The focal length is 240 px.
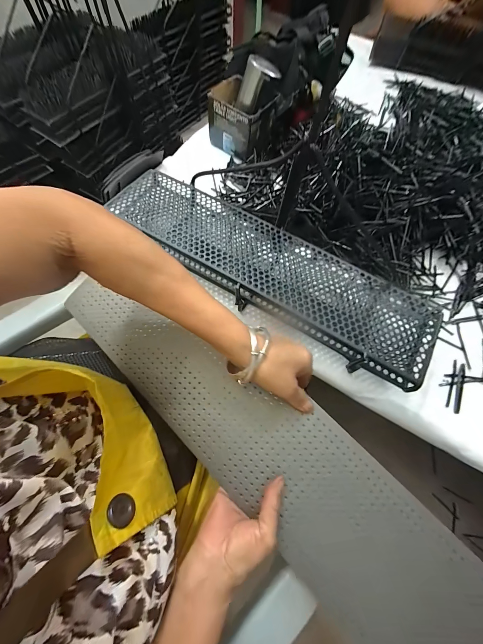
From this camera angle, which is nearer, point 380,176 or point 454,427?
point 454,427

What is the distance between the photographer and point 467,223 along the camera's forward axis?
497 mm

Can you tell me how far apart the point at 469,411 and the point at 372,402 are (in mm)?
157

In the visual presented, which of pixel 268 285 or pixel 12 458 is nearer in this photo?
pixel 12 458

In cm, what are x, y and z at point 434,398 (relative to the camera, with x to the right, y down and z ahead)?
(32.8, 13.0, 41.1)

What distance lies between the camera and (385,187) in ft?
1.60

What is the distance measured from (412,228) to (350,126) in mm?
320

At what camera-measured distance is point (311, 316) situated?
1.250 feet

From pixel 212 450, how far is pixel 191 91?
167.1 cm

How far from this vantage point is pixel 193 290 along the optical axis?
22.5 cm

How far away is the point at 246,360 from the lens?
238 millimetres

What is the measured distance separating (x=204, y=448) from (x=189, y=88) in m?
1.66

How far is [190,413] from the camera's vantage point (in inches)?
11.59

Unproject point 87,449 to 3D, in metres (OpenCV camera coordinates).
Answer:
(-0.155, 0.128, 0.242)

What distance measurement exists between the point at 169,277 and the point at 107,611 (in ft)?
0.85

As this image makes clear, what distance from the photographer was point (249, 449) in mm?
281

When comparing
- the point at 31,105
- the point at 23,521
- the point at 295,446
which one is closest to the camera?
the point at 23,521

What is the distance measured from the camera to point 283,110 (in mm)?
627

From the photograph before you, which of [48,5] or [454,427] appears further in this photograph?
[48,5]

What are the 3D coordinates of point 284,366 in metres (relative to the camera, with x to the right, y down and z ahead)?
(0.044, 0.045, 0.245)

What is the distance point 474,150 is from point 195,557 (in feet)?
3.13

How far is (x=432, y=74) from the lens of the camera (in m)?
0.73

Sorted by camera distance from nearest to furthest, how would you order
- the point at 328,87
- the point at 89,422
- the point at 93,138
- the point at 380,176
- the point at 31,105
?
1. the point at 89,422
2. the point at 380,176
3. the point at 328,87
4. the point at 31,105
5. the point at 93,138
